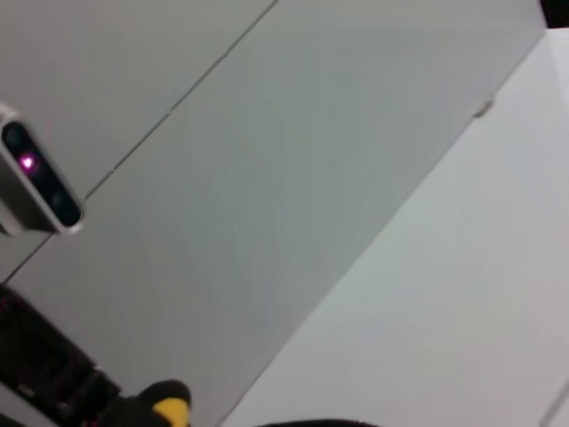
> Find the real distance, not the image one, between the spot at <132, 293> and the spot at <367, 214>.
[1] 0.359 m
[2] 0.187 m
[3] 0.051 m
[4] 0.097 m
1
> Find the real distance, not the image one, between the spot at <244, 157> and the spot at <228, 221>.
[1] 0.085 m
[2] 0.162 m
1
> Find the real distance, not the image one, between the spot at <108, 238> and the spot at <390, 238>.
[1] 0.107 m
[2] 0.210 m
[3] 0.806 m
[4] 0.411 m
4
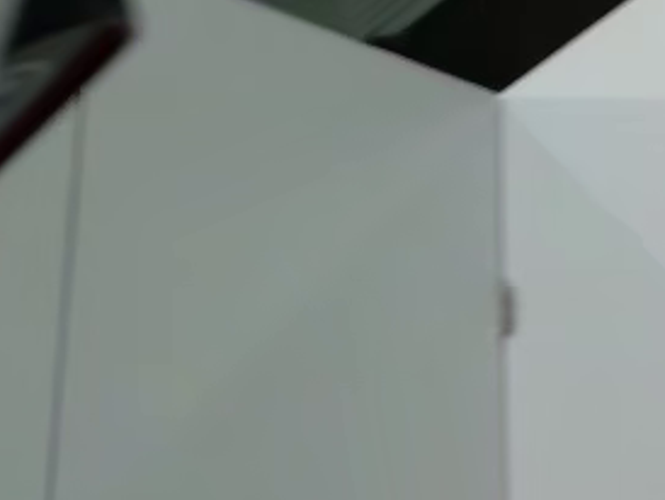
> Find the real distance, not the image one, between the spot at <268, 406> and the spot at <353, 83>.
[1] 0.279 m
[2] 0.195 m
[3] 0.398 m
1
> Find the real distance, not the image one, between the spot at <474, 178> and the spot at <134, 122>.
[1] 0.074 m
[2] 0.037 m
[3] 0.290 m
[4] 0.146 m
3
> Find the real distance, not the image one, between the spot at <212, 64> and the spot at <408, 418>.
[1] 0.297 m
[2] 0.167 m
1
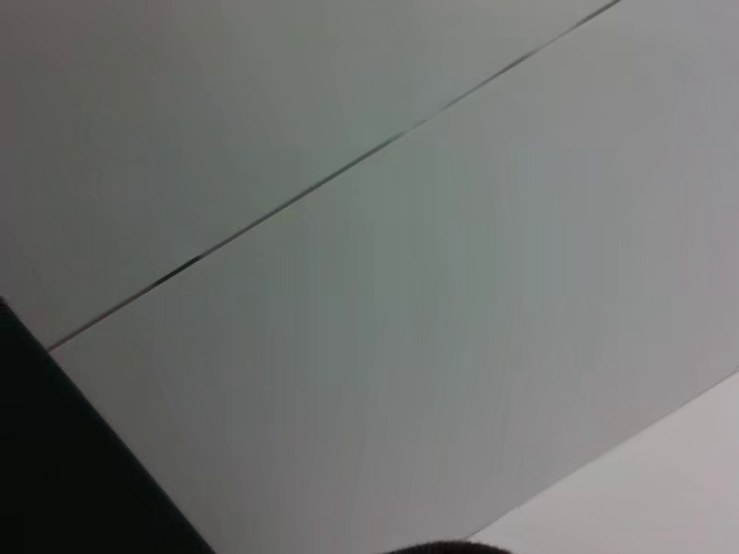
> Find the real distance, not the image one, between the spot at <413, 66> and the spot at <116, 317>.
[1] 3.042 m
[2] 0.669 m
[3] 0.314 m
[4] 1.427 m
3
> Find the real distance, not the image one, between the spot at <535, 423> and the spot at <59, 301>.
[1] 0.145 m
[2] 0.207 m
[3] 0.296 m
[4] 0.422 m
4
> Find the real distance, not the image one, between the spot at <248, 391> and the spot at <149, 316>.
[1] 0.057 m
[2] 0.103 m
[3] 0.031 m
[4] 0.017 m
2
